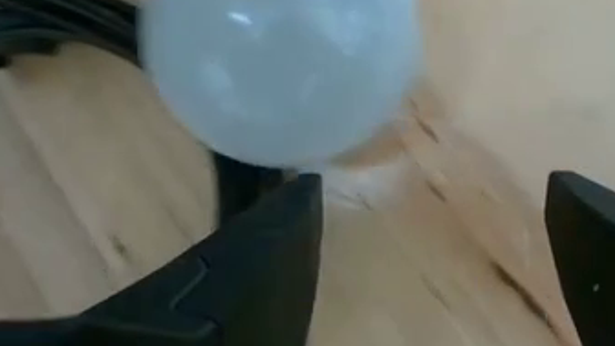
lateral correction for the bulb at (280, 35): left
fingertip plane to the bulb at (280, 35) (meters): 0.01
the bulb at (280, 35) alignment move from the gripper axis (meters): 0.03 to the left, 0.03 up
